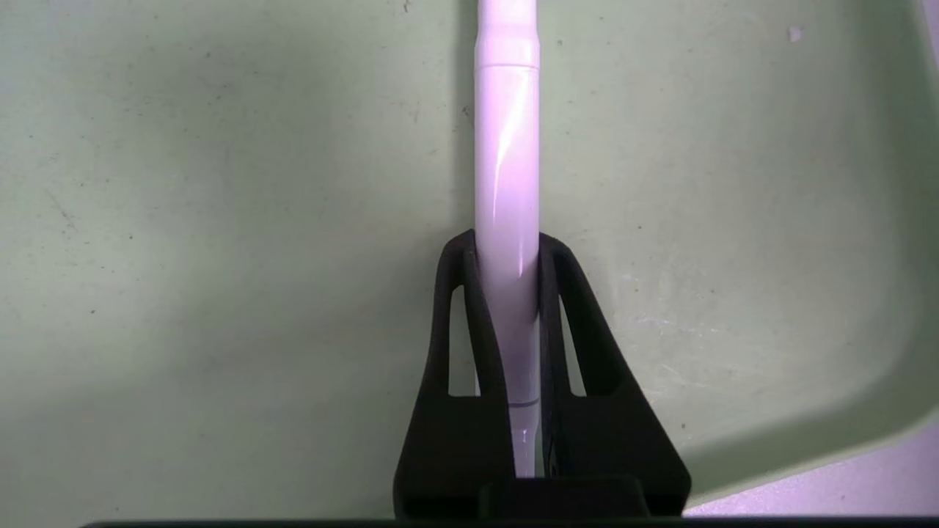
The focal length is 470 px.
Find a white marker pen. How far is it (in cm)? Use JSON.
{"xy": [505, 146], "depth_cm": 11.0}
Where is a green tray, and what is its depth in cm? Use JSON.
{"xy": [221, 221], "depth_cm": 13.0}
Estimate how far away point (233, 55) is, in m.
0.126
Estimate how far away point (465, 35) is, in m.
0.125
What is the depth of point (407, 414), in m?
0.135
